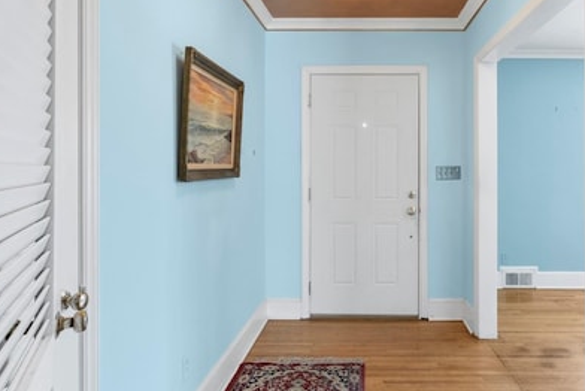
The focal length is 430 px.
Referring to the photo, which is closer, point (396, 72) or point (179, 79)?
point (179, 79)

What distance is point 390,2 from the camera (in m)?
3.10

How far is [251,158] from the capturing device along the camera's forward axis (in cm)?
338

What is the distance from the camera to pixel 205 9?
7.59 feet

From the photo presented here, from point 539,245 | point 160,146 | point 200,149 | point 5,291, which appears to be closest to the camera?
point 5,291

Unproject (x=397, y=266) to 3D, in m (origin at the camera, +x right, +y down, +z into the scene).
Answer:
(0.92, 0.60, 3.70)

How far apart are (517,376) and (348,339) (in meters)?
1.21

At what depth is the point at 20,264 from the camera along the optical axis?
2.40ft

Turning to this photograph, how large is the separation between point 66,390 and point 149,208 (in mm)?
648

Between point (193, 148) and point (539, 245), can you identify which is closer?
point (193, 148)

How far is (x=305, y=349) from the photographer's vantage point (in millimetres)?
3199

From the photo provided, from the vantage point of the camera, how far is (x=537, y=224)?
431cm

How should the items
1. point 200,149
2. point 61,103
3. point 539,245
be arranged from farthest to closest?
1. point 539,245
2. point 200,149
3. point 61,103

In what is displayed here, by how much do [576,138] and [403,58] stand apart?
7.31 feet

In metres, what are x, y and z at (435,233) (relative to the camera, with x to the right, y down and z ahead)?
(1.23, 0.32, 3.60)

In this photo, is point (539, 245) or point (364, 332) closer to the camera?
point (364, 332)

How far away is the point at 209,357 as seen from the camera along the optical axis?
8.14 ft

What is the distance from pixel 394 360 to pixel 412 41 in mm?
2510

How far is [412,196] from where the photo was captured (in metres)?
3.62

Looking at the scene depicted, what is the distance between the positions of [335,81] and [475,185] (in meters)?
1.47

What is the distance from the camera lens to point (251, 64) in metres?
3.29

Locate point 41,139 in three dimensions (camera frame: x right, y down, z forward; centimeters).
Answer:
(-43, -10, 83)

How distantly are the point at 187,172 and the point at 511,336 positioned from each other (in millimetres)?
2708
